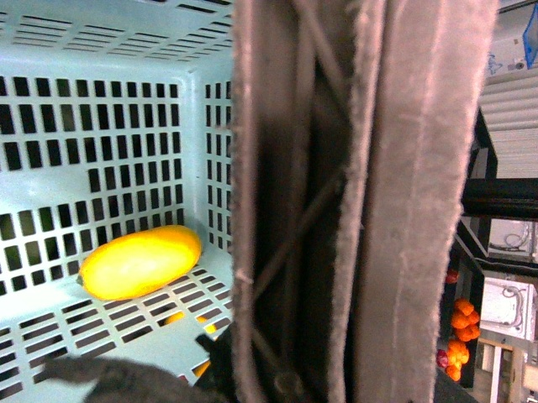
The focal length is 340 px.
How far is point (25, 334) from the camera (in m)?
0.262
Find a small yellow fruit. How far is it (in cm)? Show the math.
Pixel: (131, 266)
Opposite edges: (83, 282), (200, 243)
Apparent size = sqrt((200 - 83)^2 + (282 - 243)^2) = 123 px
True size: about 10.6 cm
Distance = focal length * true size / apparent size = 340 * 10.6 / 123 = 29.3 cm
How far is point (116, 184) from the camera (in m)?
0.301
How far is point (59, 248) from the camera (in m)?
0.285
